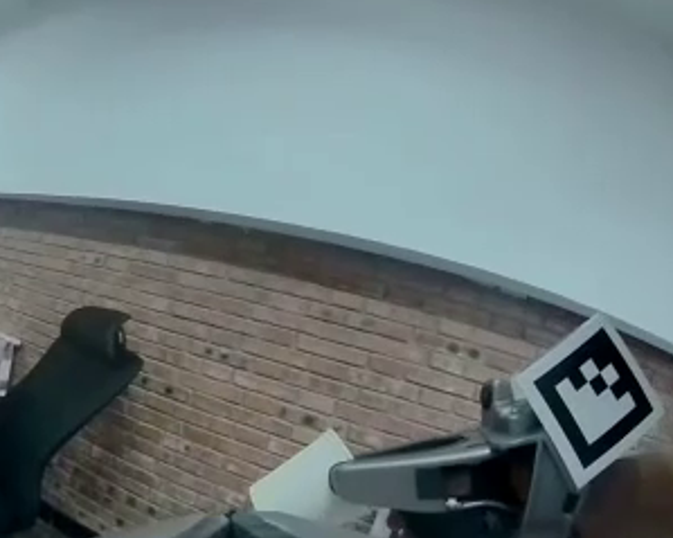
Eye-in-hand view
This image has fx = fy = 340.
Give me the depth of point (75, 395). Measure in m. Roughly 0.73 m from the viewpoint.
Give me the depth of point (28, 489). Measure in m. Roughly 0.51 m from the viewpoint.
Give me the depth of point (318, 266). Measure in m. Roughly 1.19 m from the viewpoint.
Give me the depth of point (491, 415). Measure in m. Roughly 0.21 m from the viewpoint.
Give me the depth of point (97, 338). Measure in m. Roughly 0.84 m from the viewpoint.
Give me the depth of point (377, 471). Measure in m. Roughly 0.19 m from the viewpoint.
